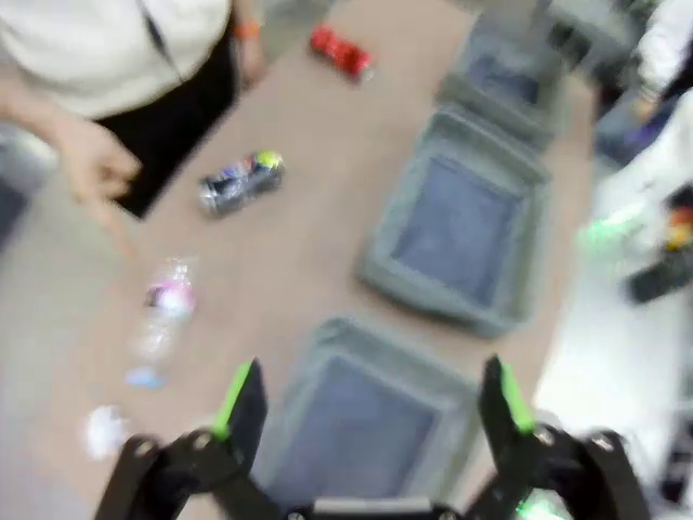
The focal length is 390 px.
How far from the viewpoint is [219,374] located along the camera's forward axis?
0.45 metres

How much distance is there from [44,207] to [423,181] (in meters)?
1.66

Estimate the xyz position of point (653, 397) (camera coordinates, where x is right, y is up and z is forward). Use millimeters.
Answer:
(685, -298, 665)

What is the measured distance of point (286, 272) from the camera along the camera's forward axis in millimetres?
504

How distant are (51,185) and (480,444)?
1.89 meters

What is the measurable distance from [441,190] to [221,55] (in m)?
0.44

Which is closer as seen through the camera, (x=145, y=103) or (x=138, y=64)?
(x=138, y=64)

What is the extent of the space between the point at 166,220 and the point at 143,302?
0.390 ft

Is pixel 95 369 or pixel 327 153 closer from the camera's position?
pixel 95 369

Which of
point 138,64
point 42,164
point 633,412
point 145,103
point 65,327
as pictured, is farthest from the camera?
point 42,164

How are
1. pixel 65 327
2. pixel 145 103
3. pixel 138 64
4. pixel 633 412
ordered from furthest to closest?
pixel 65 327
pixel 633 412
pixel 145 103
pixel 138 64

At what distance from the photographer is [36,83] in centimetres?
33.2

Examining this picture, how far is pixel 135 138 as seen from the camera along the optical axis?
21.14 inches

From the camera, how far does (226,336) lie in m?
0.47

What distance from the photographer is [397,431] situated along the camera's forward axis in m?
0.45

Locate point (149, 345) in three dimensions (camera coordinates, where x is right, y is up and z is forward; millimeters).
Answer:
(-255, -101, 448)

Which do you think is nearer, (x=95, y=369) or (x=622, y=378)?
(x=95, y=369)

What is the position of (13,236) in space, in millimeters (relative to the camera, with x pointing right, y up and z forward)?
(-1506, 127, 1284)

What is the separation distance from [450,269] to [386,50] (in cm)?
45.5

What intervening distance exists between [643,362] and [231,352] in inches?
33.24

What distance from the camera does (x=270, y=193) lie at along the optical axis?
538 mm

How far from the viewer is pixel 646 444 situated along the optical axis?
62.4cm

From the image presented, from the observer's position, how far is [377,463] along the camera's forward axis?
436 mm
